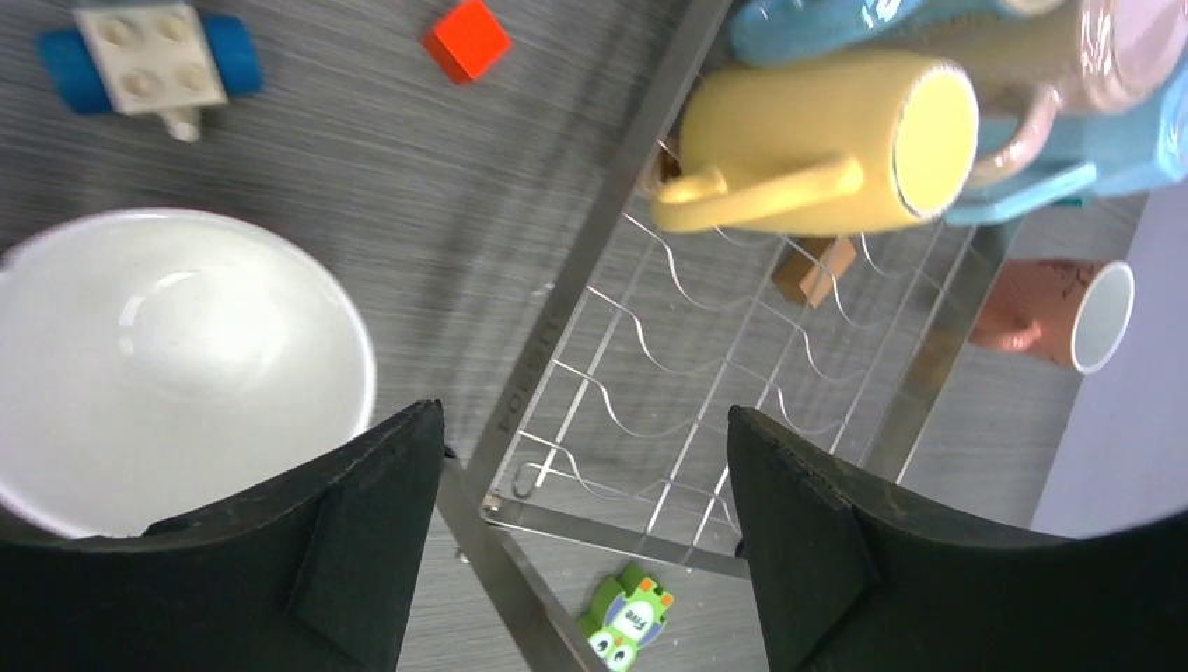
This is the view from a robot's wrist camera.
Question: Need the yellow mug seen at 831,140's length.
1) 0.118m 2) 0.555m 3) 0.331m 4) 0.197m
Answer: 1)

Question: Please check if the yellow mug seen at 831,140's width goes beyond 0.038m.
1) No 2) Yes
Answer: 2)

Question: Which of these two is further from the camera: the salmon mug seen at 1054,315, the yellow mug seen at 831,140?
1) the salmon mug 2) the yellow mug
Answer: 1)

